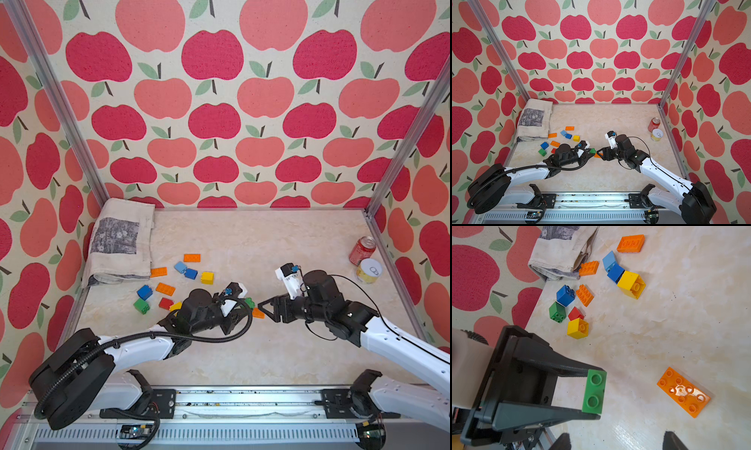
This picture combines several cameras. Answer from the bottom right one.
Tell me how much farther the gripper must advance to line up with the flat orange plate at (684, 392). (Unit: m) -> 0.104
